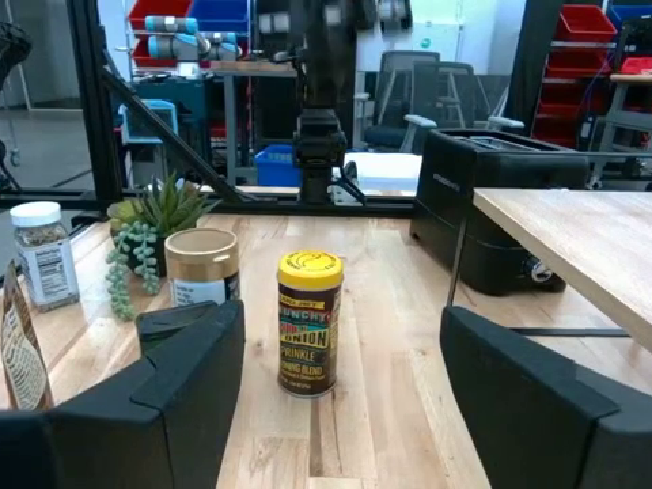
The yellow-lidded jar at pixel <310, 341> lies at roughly 0.329 meters from the camera.
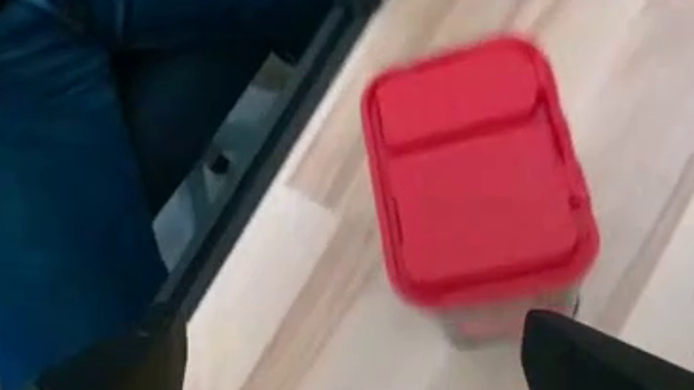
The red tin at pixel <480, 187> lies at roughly 0.146 meters from the camera.
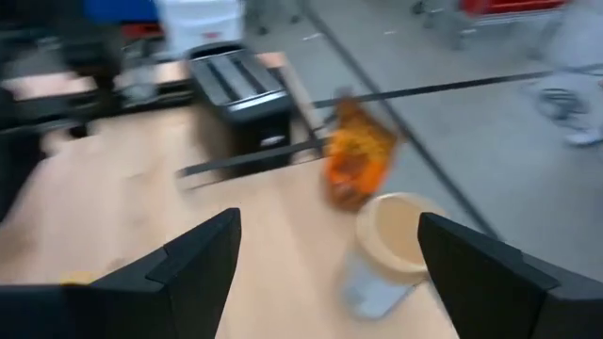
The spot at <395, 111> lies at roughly 1.977 meters from the camera.
